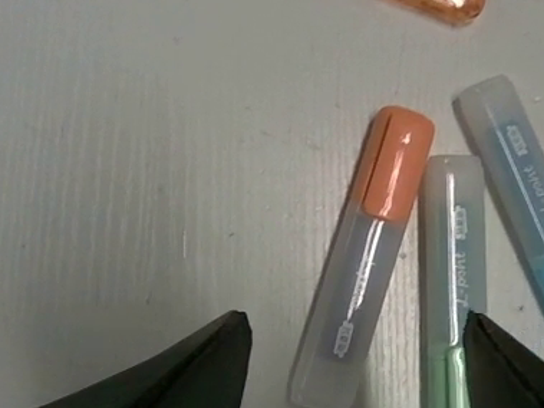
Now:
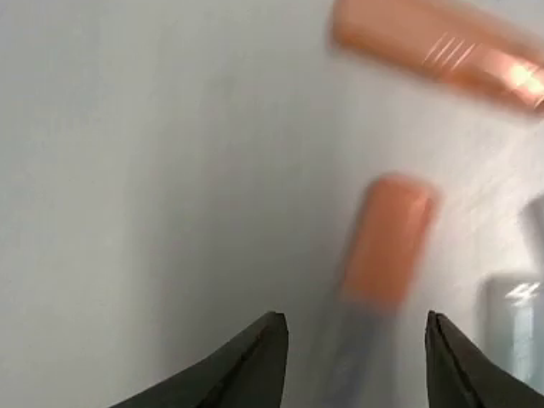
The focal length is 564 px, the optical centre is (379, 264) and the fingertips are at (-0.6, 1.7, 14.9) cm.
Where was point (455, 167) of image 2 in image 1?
[388, 66]
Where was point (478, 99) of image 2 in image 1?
[406, 9]
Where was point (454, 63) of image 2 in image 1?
out of view
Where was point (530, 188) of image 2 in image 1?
[452, 89]
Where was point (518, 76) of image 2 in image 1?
out of view
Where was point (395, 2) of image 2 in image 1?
out of view
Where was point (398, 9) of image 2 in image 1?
out of view
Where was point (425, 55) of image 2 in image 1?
out of view
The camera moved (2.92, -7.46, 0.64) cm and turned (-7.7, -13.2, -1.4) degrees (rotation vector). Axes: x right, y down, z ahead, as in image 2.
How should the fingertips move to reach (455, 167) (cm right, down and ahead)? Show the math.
Same point in image 1: (388, 66)
Lens distortion: small
Without the rotation = (388, 66) rotated by (7.7, 13.2, 1.4) degrees = (532, -31)
Parallax in y = -31 - 167 = -198 px
Pixels from centre = -31 - 264 = -295 px
Depth = (focal length * move down - pixels from centre * move ahead) / parallax = (564 * (-7.46) - (-295) * 0.64) / (-198) = (-4207.44 - (-188.8)) / (-198) = -4018.64 / (-198) = 20.3 cm
Right of the camera = (x - centre x) * depth / focal length = (455 - 379) * 20.3 / 564 = 2.7 cm
Down from the camera = (y - centre y) * depth / focal length = (167 - 264) * 20.3 / 564 = -3.5 cm
Offset = (right, down, depth) - fingertips = (2.7, -3.5, 20.3) - (-0.6, 1.7, 14.9) = (3.3, -5.2, 5.4) cm
Would closing now pinch that exact spot? no
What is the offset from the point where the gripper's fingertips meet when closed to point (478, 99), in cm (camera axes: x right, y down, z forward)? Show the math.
Same point in image 1: (406, 9)
Lens distortion: small
Without the rotation = (406, 9) rotated by (7.7, 13.2, 1.4) degrees = (556, -100)
Parallax in y = -100 - 99 = -199 px
Pixels from centre = -100 - 264 = -364 px
Depth = (focal length * move down - pixels from centre * move ahead) / parallax = (564 * (-7.46) - (-364) * 0.64) / (-199) = (-4207.44 - (-232.96)) / (-199) = -3974.48 / (-199) = 20.0 cm
Right of the camera = (x - centre x) * depth / focal length = (478 - 379) * 20.0 / 564 = 3.5 cm
Down from the camera = (y - centre y) * depth / focal length = (99 - 264) * 20.0 / 564 = -5.9 cm
Offset = (right, down, depth) - fingertips = (3.5, -5.9, 20.0) - (-0.6, 1.7, 14.9) = (4.1, -7.6, 5.1) cm
Would closing now pinch that exact spot? no
